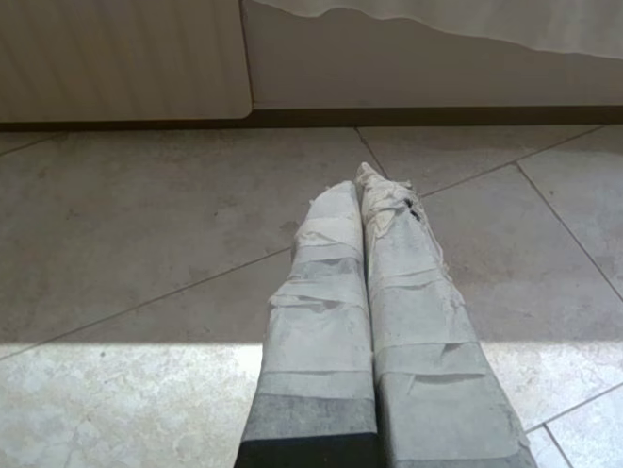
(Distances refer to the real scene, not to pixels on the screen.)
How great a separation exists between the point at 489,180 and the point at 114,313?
0.54 meters

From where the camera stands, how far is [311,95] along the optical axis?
2.785 ft

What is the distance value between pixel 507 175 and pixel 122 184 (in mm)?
551

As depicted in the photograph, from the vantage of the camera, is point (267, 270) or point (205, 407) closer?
point (205, 407)

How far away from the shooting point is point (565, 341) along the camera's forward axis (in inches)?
28.56

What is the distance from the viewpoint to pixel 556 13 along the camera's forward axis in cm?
70.0

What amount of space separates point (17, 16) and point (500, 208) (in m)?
0.66

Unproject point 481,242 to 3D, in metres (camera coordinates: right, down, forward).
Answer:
(0.225, 0.011, 0.801)

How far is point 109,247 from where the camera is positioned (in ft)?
2.65

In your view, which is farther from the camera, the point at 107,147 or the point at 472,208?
the point at 107,147

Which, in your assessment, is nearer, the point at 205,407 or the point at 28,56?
the point at 205,407

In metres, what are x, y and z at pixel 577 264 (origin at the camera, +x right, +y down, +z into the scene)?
(0.345, 0.040, 0.781)

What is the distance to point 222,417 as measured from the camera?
684mm

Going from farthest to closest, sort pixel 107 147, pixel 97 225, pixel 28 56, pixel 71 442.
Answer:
pixel 107 147 > pixel 97 225 > pixel 28 56 > pixel 71 442

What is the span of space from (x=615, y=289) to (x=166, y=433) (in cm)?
57.7

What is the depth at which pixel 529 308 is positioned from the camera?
75.0 cm

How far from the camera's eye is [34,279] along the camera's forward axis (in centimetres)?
78.7

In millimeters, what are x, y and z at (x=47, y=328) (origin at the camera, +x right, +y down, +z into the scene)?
(-329, 118, 748)

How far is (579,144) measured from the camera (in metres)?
0.88

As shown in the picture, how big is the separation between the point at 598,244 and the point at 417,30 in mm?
368

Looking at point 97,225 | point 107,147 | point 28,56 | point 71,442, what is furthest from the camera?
point 107,147

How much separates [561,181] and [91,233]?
0.66m

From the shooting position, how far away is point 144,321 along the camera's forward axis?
29.58 inches
